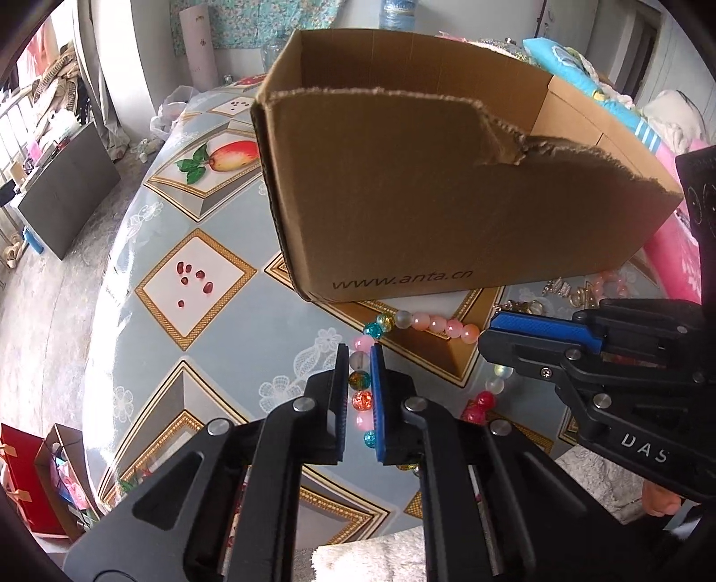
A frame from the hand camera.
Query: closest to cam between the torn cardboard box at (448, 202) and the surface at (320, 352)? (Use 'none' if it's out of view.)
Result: torn cardboard box at (448, 202)
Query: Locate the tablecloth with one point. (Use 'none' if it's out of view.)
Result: (193, 287)
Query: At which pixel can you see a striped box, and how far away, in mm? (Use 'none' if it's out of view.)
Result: none
